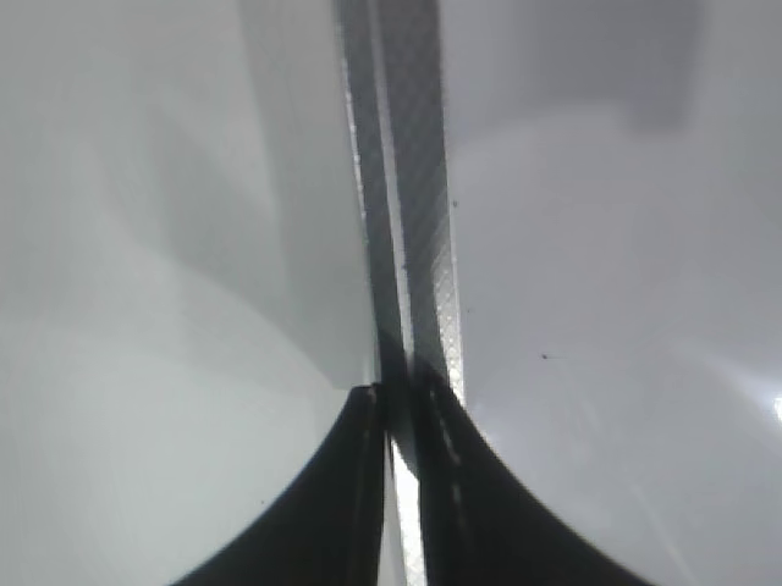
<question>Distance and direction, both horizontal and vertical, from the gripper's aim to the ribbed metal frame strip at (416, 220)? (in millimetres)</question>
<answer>3 to the right / 39 up</answer>
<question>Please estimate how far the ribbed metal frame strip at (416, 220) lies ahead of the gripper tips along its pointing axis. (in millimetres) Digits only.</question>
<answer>16</answer>
